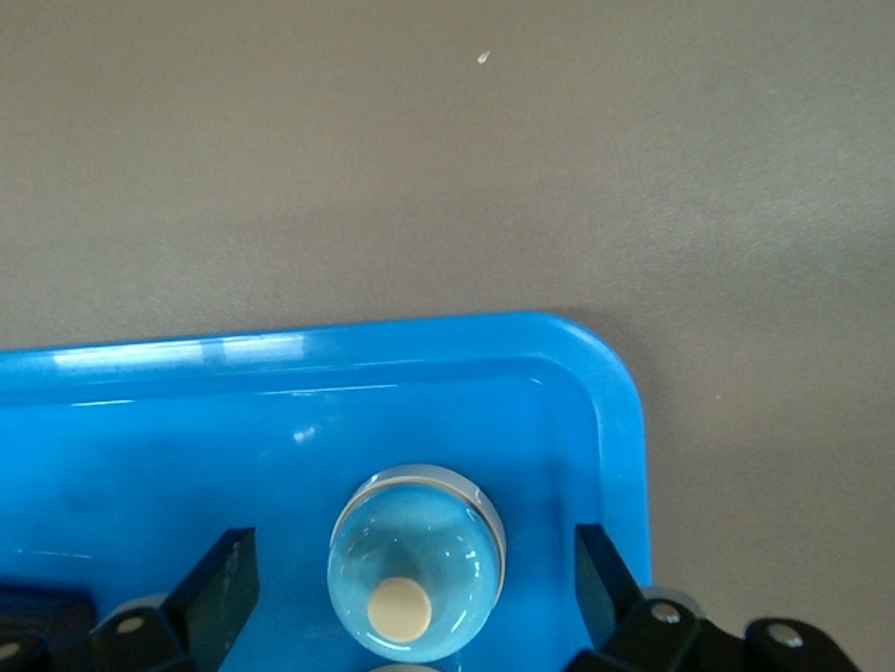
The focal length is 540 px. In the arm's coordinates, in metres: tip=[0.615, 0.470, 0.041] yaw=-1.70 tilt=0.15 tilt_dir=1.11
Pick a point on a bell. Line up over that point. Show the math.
Bell: pixel (416, 564)
Where the gripper would land: (419, 525)
Offset right in the picture ≈ -0.001 m
Offset up in the picture ≈ -0.011 m
Picture right, in the arm's axes = (cos(yaw), sin(yaw)) = (cos(-1.70), sin(-1.70)) = (-0.129, -0.992)
Picture up, in the arm's axes = (-sin(yaw), cos(yaw)) = (0.992, -0.129)
Move = offset right · picture right + offset up · picture up = -0.001 · (-0.129, -0.992) + (-0.011) · (0.992, -0.129) = (-0.011, 0.002) m
New position = tip + move = (0.615, 0.470) + (-0.011, 0.002) = (0.604, 0.472) m
Length of the move = √((-0.011)² + 0.002²) = 0.011 m
Lined up before the move (within 0.02 m)? 0.011 < 0.02, so yes
